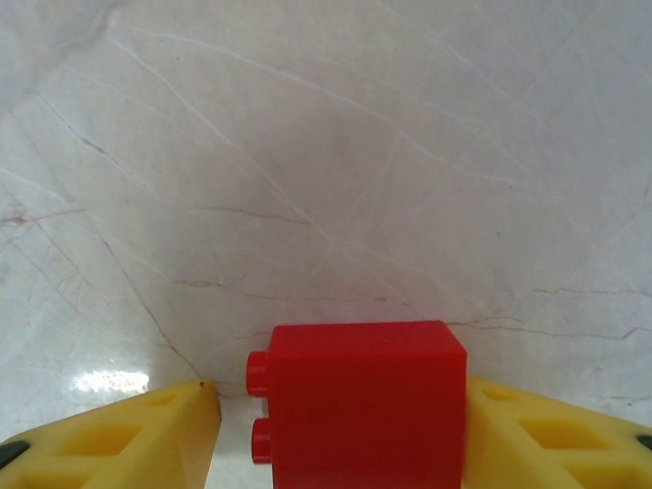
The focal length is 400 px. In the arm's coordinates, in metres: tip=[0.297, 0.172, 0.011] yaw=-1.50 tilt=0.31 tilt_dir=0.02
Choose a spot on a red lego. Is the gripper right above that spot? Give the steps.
Red lego: at (357, 408)
Where the gripper would land: (327, 396)
Gap right in the image: about 0.005 m
Gap up in the image: about 0.008 m (measured in the arm's xy plane; from this camera angle, the point appears below the landing spot)
Image right, in the arm's axes = (cos(yaw), sin(yaw)) = (cos(-1.50), sin(-1.50)) = (0.071, -0.997)
Image up, in the arm's axes = (-sin(yaw), cos(yaw)) = (0.997, 0.071)
Move = gap right * image right + gap up * image up = 0.005 * (0.071, -0.997) + 0.008 * (0.997, 0.071) = (0.008, -0.004) m
New position = tip + move = (0.297, 0.172) + (0.008, -0.004) = (0.305, 0.168) m
Distance to move = sqrt(0.008^2 + (-0.004)^2) = 0.009 m
Lined up (within 0.02 m)? 0.009 < 0.02, so yes
